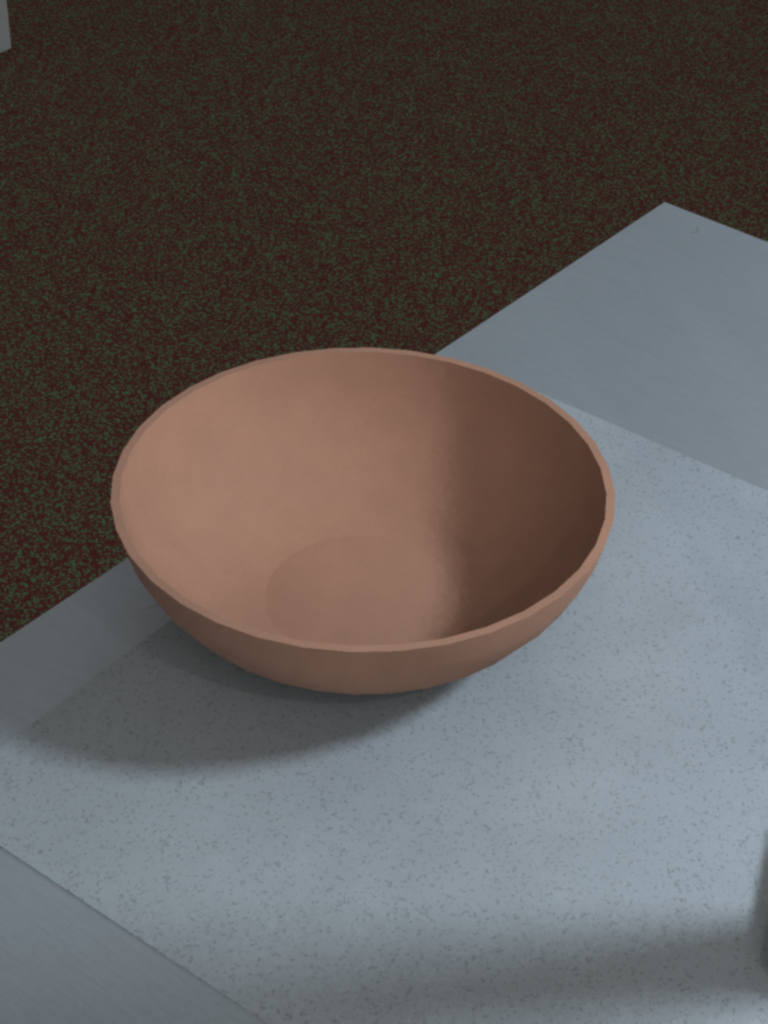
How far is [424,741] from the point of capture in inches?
26.31

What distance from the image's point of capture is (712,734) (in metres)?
0.674

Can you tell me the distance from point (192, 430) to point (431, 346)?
1283 millimetres

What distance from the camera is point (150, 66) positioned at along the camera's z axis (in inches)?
98.41

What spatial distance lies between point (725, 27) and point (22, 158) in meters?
0.948

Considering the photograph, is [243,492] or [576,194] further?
[576,194]

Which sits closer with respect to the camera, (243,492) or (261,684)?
(261,684)

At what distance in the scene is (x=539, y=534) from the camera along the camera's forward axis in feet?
2.378

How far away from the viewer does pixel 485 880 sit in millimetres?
620

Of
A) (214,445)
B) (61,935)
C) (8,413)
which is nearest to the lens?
(61,935)

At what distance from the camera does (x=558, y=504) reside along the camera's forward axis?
28.48 inches

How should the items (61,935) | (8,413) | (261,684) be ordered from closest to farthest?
(61,935), (261,684), (8,413)

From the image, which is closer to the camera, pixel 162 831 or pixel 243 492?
pixel 162 831

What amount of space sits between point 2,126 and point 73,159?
0.122 m

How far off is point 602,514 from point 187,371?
131.2 cm

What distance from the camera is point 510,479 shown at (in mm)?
743

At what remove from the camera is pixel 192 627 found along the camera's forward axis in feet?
2.119

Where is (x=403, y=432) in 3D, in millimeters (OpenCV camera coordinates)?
(7, -30, 762)

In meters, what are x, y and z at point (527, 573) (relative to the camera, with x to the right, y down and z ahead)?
(0.051, 0.022, 0.717)

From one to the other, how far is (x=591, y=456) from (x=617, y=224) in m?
1.540

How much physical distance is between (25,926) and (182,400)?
0.211 m

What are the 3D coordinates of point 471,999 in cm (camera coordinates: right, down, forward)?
(2.5, 14.2, 58.4)

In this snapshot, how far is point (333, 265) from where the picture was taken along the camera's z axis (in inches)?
83.73
